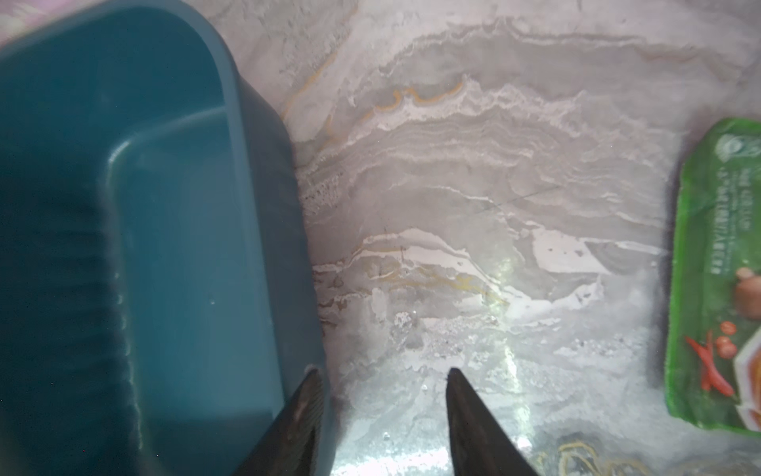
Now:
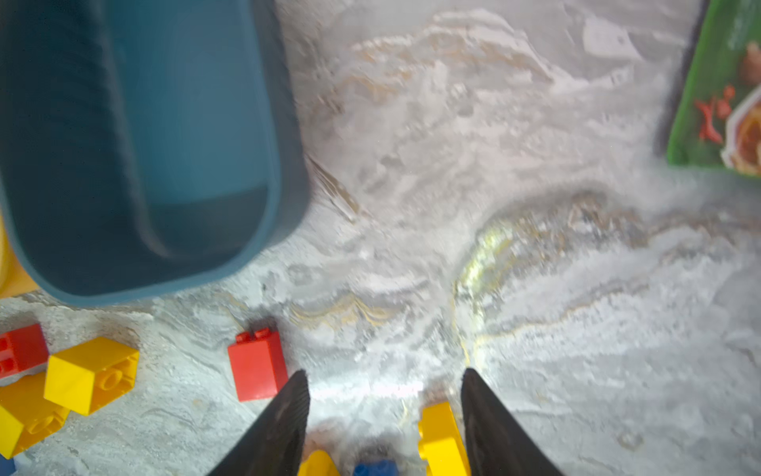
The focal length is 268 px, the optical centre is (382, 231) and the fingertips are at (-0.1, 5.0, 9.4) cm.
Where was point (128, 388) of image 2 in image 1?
out of view
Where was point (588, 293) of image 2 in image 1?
out of view
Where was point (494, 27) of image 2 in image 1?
[430, 247]
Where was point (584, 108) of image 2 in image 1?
[552, 333]
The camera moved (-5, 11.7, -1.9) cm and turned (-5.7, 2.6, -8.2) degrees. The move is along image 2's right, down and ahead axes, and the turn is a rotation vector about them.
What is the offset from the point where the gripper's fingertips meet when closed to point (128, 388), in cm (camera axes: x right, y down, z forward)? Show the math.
Match in image 1: out of view, so can't triangulate
Depth by eye ≈ 21.4 cm
Right of the camera ≈ -20.4 cm
Down from the camera ≈ 11.8 cm
From the fingertips = (right, down, depth) - fingertips = (-20.4, 11.8, 21.4) - (-0.1, 5.0, 9.4) = (-20.3, 6.8, 12.0) cm
Between the fingers? no
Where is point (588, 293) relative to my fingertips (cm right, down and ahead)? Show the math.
Match in image 1: out of view, so can't triangulate
Depth by eye ≈ 16.9 cm
Right of the camera ≈ 13.0 cm
Down from the camera ≈ 3.7 cm
From the fingertips = (right, down, depth) - fingertips = (13.0, 3.7, 16.9) - (-0.1, 5.0, 9.4) = (13.1, -1.3, 7.5) cm
Between the fingers? no
